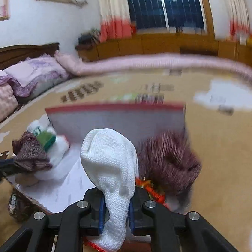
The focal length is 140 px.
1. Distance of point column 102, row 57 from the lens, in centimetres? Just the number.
216.1
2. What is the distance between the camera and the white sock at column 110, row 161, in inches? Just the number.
3.3
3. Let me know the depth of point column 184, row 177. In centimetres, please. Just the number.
11.6
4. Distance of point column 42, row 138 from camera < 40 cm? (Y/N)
Y.
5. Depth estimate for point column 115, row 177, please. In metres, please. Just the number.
0.082
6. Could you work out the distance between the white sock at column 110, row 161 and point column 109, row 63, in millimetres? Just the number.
1114
